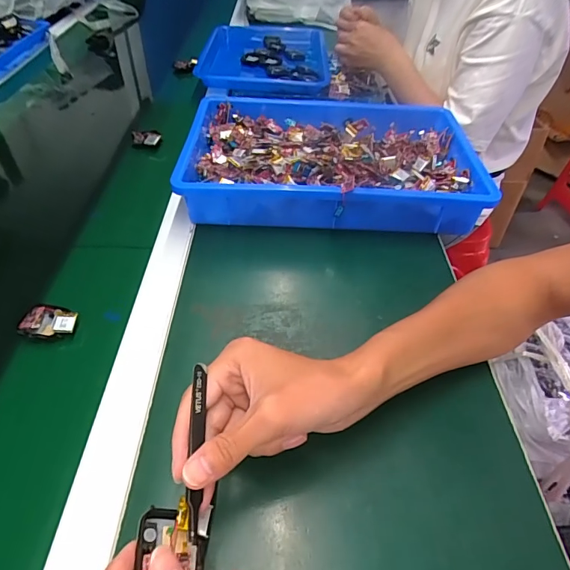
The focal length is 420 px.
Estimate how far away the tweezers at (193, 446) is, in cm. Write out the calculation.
Opposite edges: (200, 364), (192, 540)
Real size across the view ≈ 11.2 cm
Apparent size = √((200 - 192)² + (540 - 364)²) = 176 px
Depth = focal length · real size / apparent size = 420 · 11.2 / 176 = 26.7 cm
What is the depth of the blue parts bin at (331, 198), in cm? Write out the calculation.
Opposite edges: (171, 176), (500, 192)
Real size across the view ≈ 44.9 cm
Apparent size = √((500 - 171)² + (192 - 176)²) = 329 px
Depth = focal length · real size / apparent size = 420 · 44.9 / 329 = 57.3 cm
